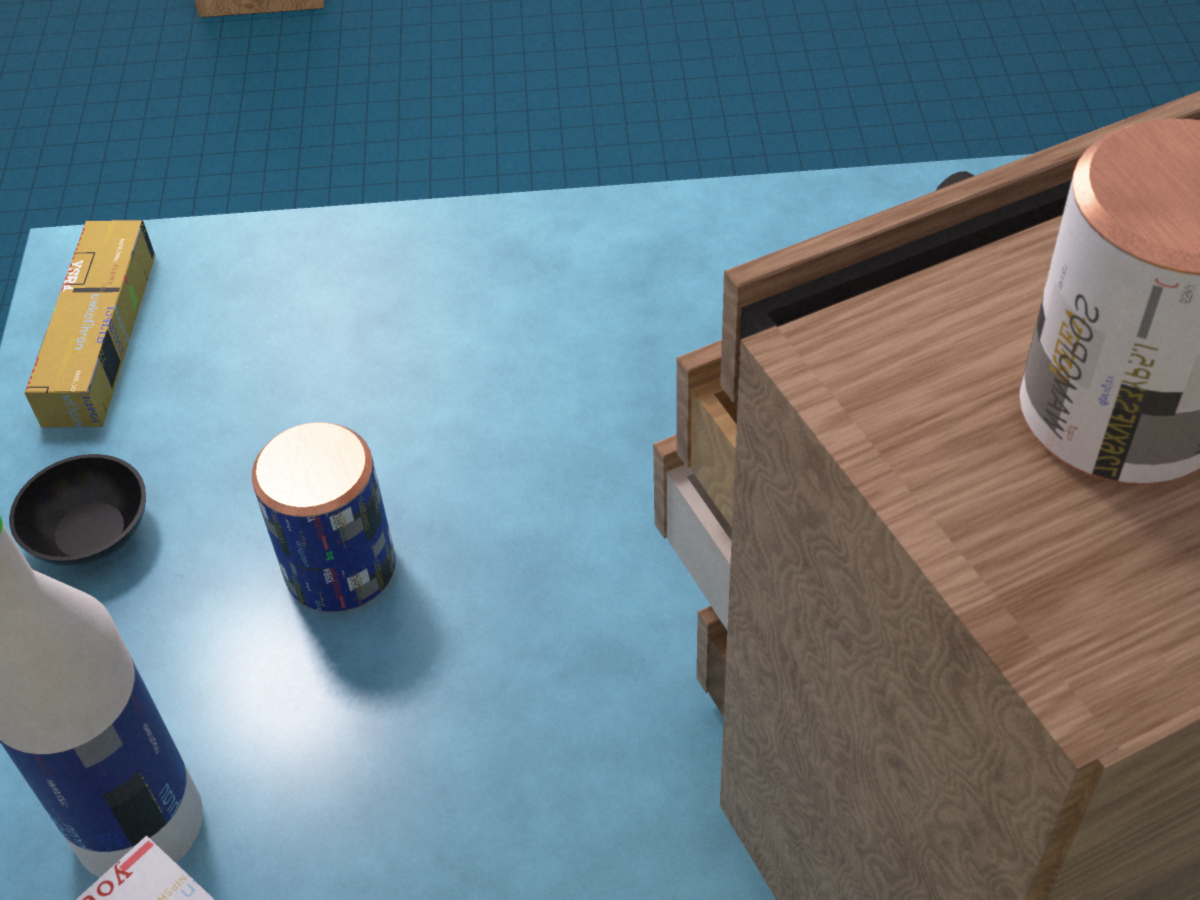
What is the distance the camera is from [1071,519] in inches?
21.31

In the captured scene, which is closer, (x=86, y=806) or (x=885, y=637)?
(x=885, y=637)

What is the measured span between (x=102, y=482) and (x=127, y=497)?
0.023 m

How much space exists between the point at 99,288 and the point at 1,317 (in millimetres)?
1009

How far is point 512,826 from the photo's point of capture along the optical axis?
0.898 m

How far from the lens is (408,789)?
0.916 m

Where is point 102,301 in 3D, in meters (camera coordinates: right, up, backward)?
(-0.369, 0.110, -1.141)

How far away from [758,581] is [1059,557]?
18.3 cm

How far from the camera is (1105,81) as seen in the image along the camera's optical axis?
2.298m

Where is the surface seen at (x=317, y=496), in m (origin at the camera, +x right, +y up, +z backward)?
(-0.169, -0.028, -0.921)

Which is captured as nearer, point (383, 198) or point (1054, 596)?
point (1054, 596)

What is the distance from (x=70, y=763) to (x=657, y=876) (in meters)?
0.326

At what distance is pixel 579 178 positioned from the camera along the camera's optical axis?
86.65 inches

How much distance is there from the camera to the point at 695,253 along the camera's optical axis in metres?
1.206

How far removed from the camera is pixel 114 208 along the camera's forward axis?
2.198m

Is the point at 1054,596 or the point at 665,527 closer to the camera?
the point at 1054,596

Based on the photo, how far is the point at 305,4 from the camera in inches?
97.84

